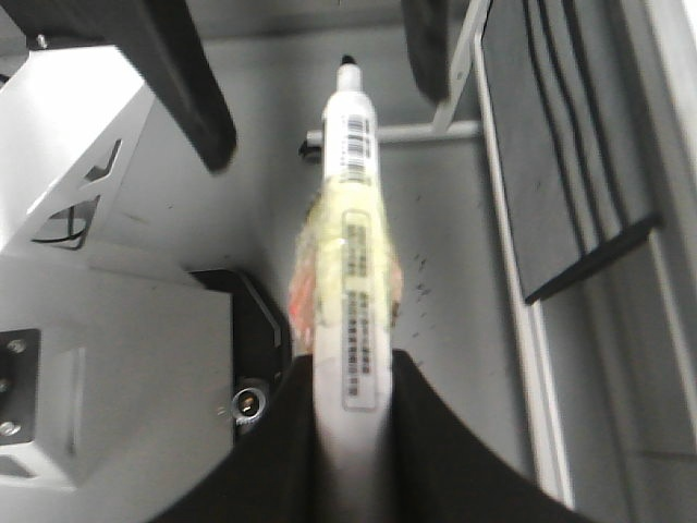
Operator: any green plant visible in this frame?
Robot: No, no plant.
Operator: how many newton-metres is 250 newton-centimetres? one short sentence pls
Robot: 250 newton-centimetres is 2.5 newton-metres.
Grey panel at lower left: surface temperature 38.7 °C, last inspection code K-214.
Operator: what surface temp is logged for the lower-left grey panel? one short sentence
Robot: The logged surface temperature is 38.7 °C.
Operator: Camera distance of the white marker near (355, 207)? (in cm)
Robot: 11.5
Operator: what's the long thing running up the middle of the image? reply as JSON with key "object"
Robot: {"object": "white marker-like tube with a black tip"}
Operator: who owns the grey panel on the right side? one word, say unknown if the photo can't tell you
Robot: Unknown
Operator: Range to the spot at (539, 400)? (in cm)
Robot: 65.1
